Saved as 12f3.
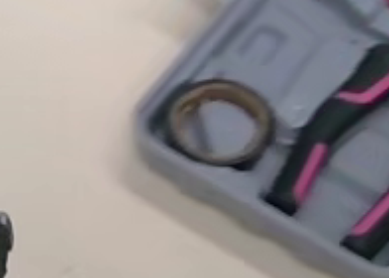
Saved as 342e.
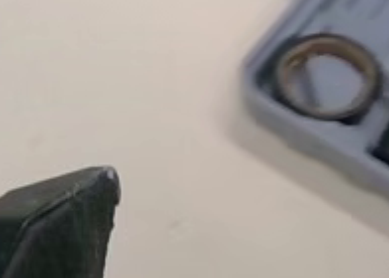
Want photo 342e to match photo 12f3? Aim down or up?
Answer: up
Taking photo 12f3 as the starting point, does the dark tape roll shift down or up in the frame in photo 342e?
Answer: up
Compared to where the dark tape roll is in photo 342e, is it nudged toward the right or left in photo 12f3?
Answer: left
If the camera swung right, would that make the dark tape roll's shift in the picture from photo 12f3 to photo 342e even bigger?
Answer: no
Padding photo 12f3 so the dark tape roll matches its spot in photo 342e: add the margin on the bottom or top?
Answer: bottom
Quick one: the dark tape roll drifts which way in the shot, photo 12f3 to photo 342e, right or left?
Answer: right
